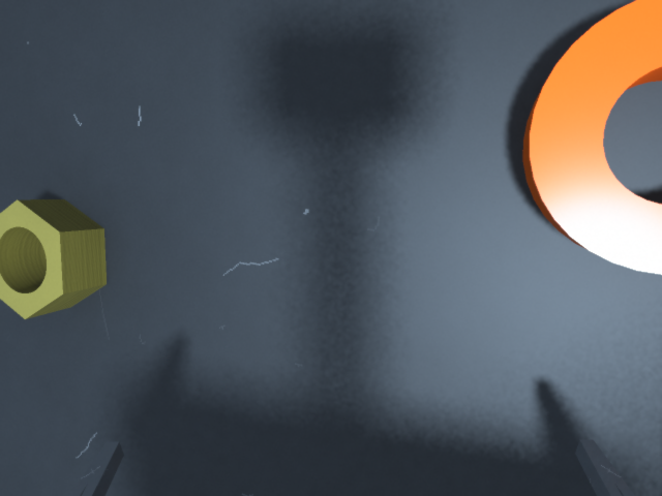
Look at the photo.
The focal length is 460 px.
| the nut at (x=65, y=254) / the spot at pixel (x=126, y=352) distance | 46 mm |
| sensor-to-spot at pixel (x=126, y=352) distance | 183 mm |
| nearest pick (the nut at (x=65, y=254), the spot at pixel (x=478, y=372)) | the spot at pixel (x=478, y=372) |
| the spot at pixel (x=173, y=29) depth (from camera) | 161 mm |
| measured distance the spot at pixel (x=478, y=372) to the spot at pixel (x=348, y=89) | 97 mm |
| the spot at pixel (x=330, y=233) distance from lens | 151 mm |
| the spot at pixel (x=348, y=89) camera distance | 144 mm |
